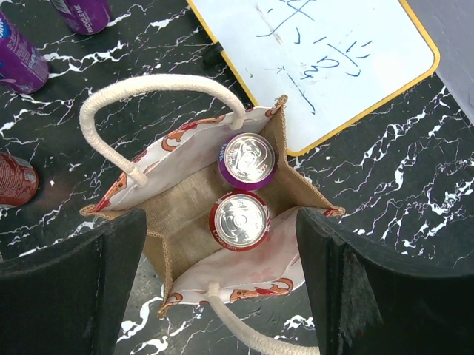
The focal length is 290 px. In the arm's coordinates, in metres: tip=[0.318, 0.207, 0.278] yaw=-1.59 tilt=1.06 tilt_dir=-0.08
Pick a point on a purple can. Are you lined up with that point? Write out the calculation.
Purple can: pixel (18, 55)
Where the gripper would land if lowered vertically: (208, 222)
Offset right in the image: about -0.218 m
Offset up in the image: about 0.189 m
Image right, in the arm's axes = (cos(yaw), sin(yaw)) = (cos(-1.59), sin(-1.59)) = (-0.019, -1.000)
Image up, in the arm's axes = (-sin(yaw), cos(yaw)) = (1.000, -0.019)
Move = offset right * image right + offset up * image up = -0.218 * (-0.019, -1.000) + 0.189 * (1.000, -0.019) = (0.193, 0.214) m
New position = tip + move = (0.318, 0.207) + (0.193, 0.214) = (0.511, 0.421) m
Length of the move = sqrt(0.193^2 + 0.214^2) = 0.288 m
Lined up (within 0.02 m)? 0.288 >= 0.02, so no
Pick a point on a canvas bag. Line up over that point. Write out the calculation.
Canvas bag: pixel (178, 214)
Where the gripper would land if lowered vertically: (208, 222)
Offset right in the image: about -0.036 m
Offset up in the image: about 0.013 m
Image right, in the arm's axes = (cos(yaw), sin(yaw)) = (cos(-1.59), sin(-1.59)) = (-0.019, -1.000)
Image up, in the arm's axes = (-sin(yaw), cos(yaw)) = (1.000, -0.019)
Move = offset right * image right + offset up * image up = -0.036 * (-0.019, -1.000) + 0.013 * (1.000, -0.019) = (0.014, 0.036) m
New position = tip + move = (0.318, 0.207) + (0.014, 0.036) = (0.332, 0.243) m
Length of the move = sqrt(0.014^2 + 0.036^2) = 0.039 m
Lined up already (within 0.02 m)? 0.039 >= 0.02, so no
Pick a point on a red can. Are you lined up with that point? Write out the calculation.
Red can: pixel (15, 179)
Where the gripper would land if lowered vertically: (208, 222)
Offset right in the image: about -0.216 m
Offset up in the image: about 0.049 m
Image right, in the arm's axes = (cos(yaw), sin(yaw)) = (cos(-1.59), sin(-1.59)) = (-0.019, -1.000)
Image up, in the arm's axes = (-sin(yaw), cos(yaw)) = (1.000, -0.019)
Move = offset right * image right + offset up * image up = -0.216 * (-0.019, -1.000) + 0.049 * (1.000, -0.019) = (0.053, 0.215) m
New position = tip + move = (0.318, 0.207) + (0.053, 0.215) = (0.371, 0.422) m
Length of the move = sqrt(0.053^2 + 0.215^2) = 0.221 m
Lined up (within 0.02 m)? 0.221 >= 0.02, so no
